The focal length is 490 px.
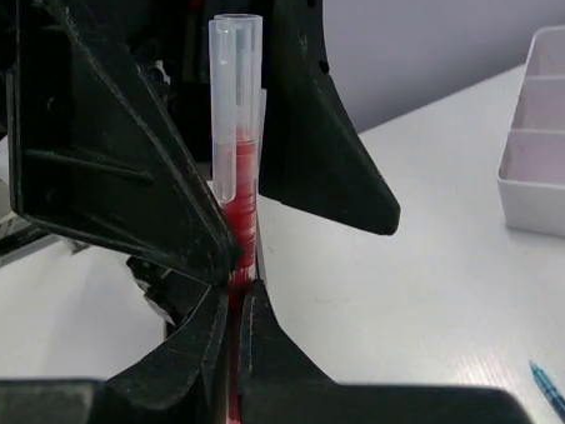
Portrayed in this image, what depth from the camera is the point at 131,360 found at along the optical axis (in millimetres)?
591

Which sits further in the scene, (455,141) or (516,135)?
(455,141)

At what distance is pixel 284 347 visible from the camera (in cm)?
9.3

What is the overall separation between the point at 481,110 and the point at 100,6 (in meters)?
0.600

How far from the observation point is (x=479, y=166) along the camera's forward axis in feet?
1.928

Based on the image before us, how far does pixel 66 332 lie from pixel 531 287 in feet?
1.934

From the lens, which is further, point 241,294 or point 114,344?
point 114,344

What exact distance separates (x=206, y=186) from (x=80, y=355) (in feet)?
1.941

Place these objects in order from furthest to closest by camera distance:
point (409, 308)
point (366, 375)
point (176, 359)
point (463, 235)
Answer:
point (463, 235), point (409, 308), point (366, 375), point (176, 359)

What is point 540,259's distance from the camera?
0.476 metres

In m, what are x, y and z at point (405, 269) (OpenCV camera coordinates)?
(0.131, 0.062, 0.529)

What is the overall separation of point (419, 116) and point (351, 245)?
0.766 feet

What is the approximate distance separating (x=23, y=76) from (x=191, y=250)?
0.255ft

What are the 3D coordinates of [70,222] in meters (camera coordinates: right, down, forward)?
(-0.070, 0.003, 0.159)

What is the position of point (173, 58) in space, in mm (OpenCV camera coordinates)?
(-47, -66, 210)

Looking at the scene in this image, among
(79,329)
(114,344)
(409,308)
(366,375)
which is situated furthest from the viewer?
(79,329)

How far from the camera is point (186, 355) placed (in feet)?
0.286

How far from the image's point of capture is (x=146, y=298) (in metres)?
0.471

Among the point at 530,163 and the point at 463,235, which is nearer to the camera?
the point at 530,163

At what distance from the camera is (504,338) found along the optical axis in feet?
1.433

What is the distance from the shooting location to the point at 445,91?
75.4 cm

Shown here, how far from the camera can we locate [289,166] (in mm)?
224

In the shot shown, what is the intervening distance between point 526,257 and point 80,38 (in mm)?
462
